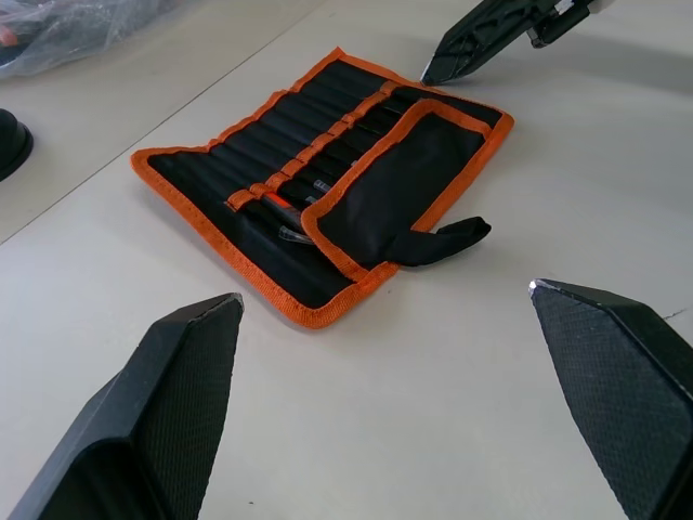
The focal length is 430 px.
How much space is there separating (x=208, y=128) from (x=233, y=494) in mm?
230

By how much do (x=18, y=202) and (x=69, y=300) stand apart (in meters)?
0.094

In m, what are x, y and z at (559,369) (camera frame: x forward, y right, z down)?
(0.089, 0.045, 0.023)

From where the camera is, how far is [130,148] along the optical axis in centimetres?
28.6

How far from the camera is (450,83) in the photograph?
1.059ft

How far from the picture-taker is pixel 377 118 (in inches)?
11.39

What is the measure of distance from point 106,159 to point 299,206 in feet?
0.458

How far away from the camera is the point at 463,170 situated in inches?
10.32

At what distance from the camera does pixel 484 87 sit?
0.319m

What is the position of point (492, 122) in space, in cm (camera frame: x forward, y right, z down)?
(28.1, 9.6, -9.0)

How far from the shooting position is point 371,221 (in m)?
0.238

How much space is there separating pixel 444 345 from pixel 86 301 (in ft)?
0.596

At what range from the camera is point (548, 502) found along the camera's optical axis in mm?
158

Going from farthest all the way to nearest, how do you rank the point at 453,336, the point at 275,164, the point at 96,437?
the point at 275,164
the point at 453,336
the point at 96,437

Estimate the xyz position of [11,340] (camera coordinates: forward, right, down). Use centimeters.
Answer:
(20.6, -16.4, 4.0)

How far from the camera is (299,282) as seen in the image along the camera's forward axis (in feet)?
0.712

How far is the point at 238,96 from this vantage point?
0.316 meters

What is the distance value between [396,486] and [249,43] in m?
0.352

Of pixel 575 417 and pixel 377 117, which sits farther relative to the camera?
pixel 377 117

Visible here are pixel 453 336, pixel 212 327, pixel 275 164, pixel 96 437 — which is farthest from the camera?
pixel 275 164

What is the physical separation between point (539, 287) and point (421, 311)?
0.389ft

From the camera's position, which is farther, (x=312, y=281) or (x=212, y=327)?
(x=312, y=281)

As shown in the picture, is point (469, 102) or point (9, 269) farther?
point (469, 102)
